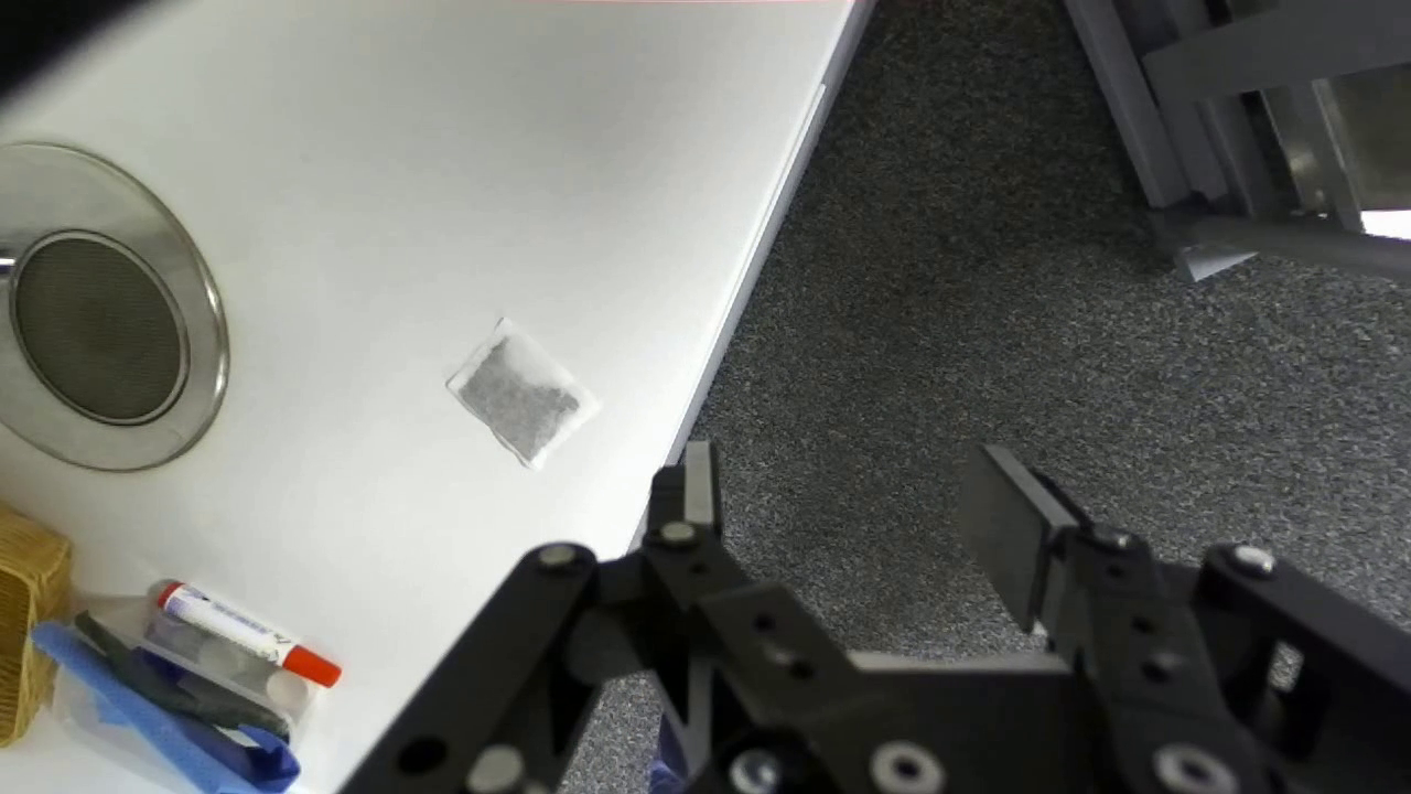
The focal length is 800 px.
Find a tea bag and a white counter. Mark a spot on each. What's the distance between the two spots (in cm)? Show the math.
Tea bag: at (521, 399), depth ≈ 49.5 cm
White counter: at (441, 208), depth ≈ 46.8 cm
Gap across the image ≈ 11.8 cm
Depth gap = 49.5 − 46.8 = 2.7 cm
Distance = √(gap across the image² + depth gap²) = √(11.8² + 2.7²) = 12.1 cm
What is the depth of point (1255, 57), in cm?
89.3
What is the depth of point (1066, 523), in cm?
13.6
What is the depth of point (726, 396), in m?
1.475
